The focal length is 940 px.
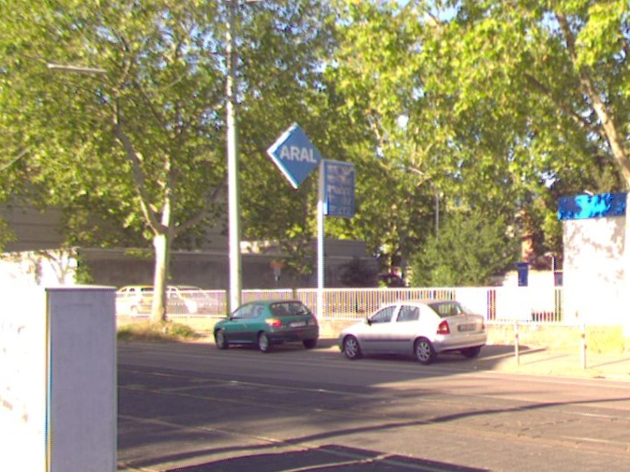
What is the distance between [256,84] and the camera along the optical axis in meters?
34.7

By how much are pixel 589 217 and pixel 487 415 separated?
60.7ft

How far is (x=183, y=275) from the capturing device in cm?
5175

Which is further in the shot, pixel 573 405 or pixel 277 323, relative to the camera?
pixel 277 323

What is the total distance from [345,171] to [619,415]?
23454 mm

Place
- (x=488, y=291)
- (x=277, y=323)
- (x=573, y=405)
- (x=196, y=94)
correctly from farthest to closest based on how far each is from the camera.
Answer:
(x=196, y=94) > (x=488, y=291) > (x=277, y=323) > (x=573, y=405)

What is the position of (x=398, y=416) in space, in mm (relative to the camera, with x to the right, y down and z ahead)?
(953, 1966, 10452)

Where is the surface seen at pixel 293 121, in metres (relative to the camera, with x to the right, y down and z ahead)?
(-0.64, -4.15, 36.10)

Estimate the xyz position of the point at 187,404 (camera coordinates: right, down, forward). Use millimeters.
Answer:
(-1576, 2104, 12495)

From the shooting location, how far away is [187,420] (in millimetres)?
10782

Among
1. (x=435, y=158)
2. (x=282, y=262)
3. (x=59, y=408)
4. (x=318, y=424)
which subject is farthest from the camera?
(x=435, y=158)

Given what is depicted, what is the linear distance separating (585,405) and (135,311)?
105 feet

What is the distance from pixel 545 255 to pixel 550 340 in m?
48.5

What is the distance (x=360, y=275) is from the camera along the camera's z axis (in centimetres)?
5530

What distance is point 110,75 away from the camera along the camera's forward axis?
32729mm

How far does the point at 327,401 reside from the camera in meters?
12.0

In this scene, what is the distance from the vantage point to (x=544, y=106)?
23044 mm

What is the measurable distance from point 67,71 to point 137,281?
2265 cm

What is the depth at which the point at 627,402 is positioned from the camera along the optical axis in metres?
11.6

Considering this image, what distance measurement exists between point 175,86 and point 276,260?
22.9 meters

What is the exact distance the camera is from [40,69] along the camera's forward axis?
30713mm

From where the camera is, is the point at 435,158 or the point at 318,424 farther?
the point at 435,158

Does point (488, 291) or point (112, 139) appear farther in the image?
point (112, 139)
